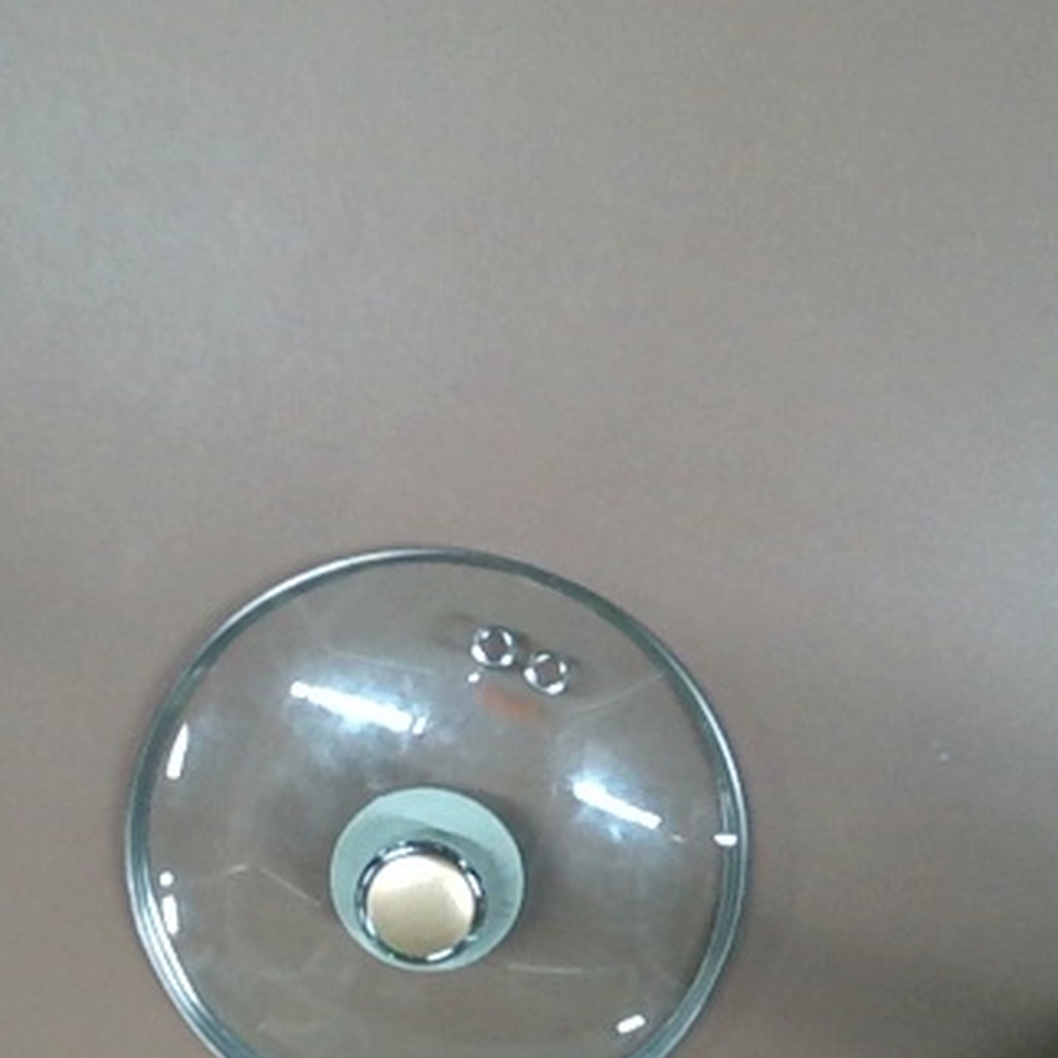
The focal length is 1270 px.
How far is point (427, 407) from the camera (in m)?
0.47
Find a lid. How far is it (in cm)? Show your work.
Pixel: (437, 817)
Opposite edges: (137, 786), (737, 906)
Size in the image = √((737 − 137)² + (906 − 786)²) = 612 px
Actual size ≈ 23.9 cm
Distance = focal length × actual size / size in the image = 1270 × 23.9 / 612 = 49.6 cm
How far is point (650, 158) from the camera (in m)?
0.45
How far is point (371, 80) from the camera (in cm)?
44.6
